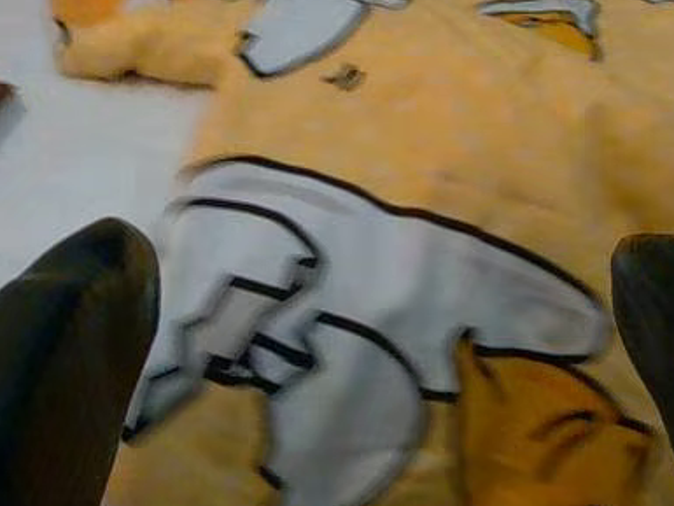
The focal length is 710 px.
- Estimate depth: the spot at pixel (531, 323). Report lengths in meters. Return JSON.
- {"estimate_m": 0.393}
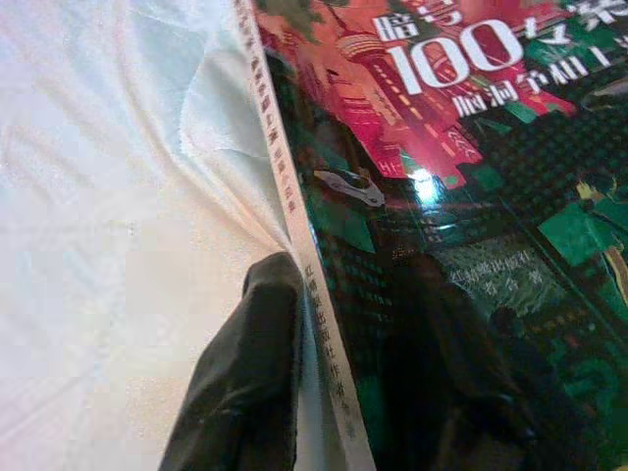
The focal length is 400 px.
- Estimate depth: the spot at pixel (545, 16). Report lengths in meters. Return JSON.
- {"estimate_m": 0.122}
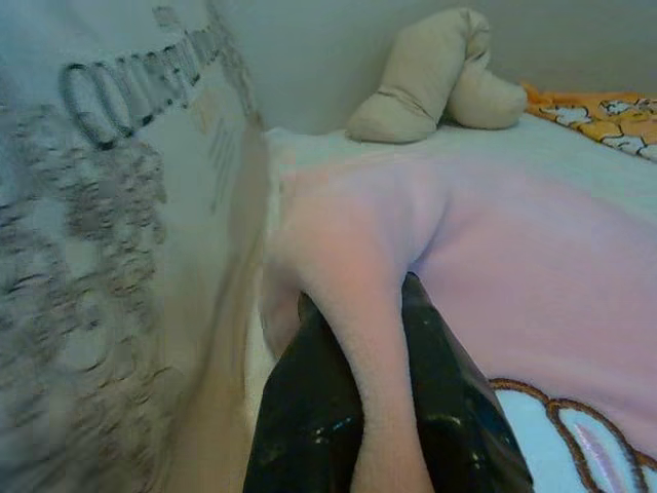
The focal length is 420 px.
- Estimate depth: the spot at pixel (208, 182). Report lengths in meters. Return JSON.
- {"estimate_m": 0.509}
